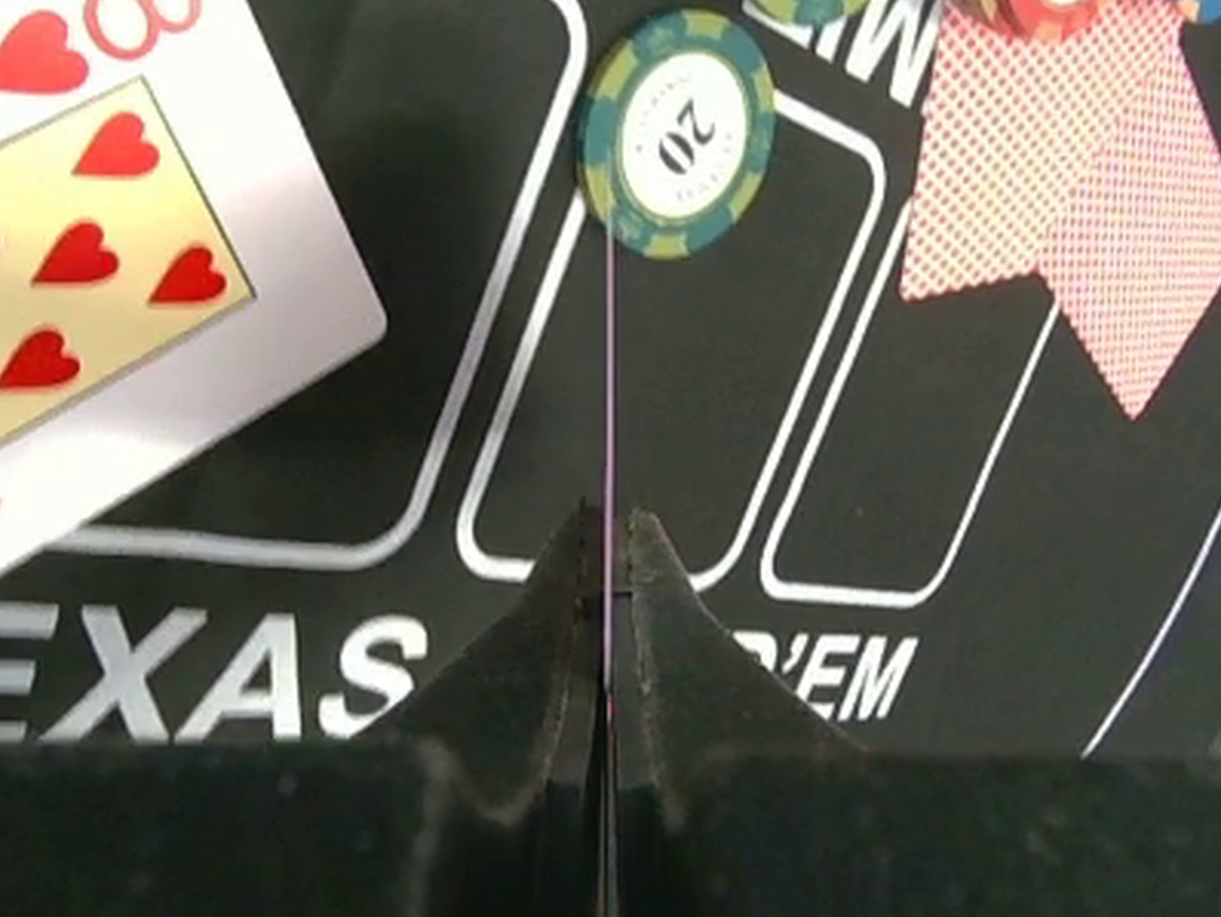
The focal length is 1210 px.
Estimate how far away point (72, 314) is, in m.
0.15
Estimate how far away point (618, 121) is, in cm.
18.7
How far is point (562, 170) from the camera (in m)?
0.19
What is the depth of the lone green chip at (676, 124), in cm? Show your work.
Physical size ≈ 4.0 cm
Edge pixels: (676, 10), (676, 259)
Size in the image = 259 − 10 = 249 px
Distance from the camera = focal length × physical size ÷ size in the image = 1210 × 4.0 ÷ 249 = 19.4 cm
